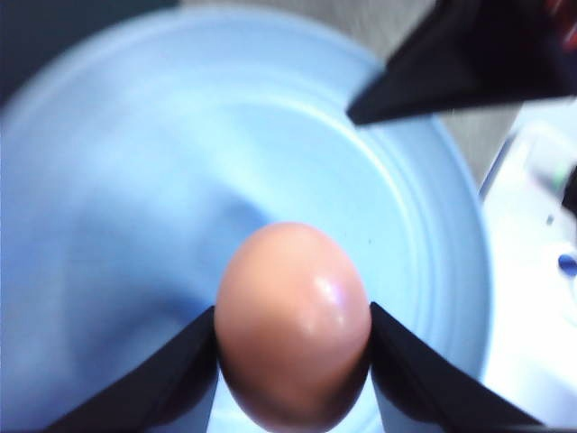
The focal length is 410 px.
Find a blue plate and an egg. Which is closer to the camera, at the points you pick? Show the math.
Blue plate: at (191, 128), depth ≈ 17.2 cm
Egg: at (293, 316), depth ≈ 9.4 cm
Depths: 9.4 < 17.2
Closer: egg
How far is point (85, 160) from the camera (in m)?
0.159
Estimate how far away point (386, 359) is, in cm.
10.1
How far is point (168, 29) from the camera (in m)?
0.162
